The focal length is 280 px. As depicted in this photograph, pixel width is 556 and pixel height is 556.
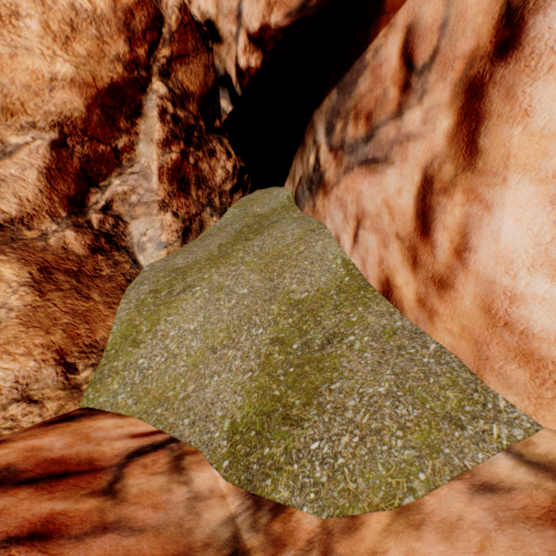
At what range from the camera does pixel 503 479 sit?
209 cm

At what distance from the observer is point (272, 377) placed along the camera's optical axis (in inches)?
149

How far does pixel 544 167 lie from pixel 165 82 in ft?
22.1

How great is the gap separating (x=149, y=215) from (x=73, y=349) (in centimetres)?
346

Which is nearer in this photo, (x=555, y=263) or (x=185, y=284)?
(x=555, y=263)

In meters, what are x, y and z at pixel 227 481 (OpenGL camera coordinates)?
(-0.53, -2.14, -2.92)

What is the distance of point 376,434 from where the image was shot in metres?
2.67

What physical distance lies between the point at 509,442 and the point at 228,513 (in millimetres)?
2540

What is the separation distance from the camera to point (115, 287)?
5969 mm

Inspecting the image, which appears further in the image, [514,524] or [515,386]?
[515,386]

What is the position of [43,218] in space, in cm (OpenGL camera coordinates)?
(-430, 109, -510)

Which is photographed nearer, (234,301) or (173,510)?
(173,510)

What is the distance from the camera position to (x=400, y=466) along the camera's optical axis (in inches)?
94.9

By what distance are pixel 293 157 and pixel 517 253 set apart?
6.62 meters

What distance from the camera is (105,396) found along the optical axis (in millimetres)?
4320

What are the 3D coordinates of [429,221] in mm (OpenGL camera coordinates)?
(1779, 668, -3262)

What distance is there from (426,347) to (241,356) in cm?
251

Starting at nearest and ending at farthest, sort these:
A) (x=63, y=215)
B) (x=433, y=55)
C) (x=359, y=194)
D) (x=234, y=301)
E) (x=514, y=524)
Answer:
1. (x=514, y=524)
2. (x=433, y=55)
3. (x=359, y=194)
4. (x=234, y=301)
5. (x=63, y=215)

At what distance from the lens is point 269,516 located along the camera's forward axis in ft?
8.09

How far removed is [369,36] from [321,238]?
128 inches

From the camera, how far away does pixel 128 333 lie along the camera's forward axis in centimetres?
502

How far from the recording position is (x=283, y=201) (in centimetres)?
843

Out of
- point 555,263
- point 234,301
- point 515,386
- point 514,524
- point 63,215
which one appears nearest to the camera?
point 514,524
